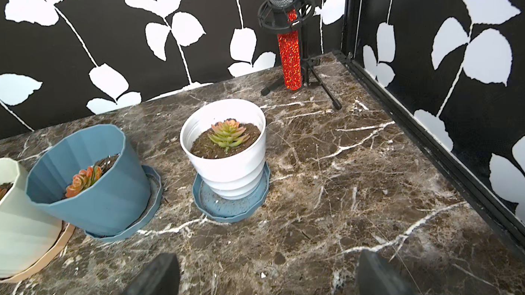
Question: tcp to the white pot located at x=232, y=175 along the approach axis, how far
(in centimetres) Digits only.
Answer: 22.2

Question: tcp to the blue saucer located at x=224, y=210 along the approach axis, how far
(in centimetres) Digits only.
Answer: 24.2

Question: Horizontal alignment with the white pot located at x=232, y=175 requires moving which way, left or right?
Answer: left

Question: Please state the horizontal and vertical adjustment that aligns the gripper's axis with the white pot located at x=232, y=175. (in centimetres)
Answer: 4.8 left, 13.8 down

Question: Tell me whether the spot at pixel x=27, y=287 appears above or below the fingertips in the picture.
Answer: below

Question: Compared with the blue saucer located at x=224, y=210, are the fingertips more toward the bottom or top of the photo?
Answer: bottom

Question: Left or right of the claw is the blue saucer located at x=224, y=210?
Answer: left

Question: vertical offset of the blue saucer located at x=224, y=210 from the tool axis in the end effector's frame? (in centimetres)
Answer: 22.2 down

